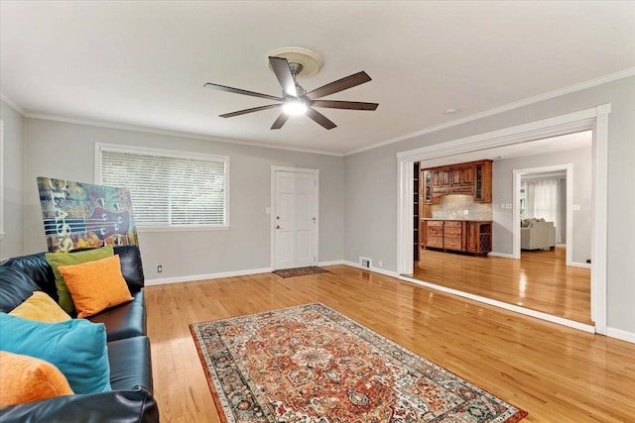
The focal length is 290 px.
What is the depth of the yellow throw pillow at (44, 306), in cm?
145.1
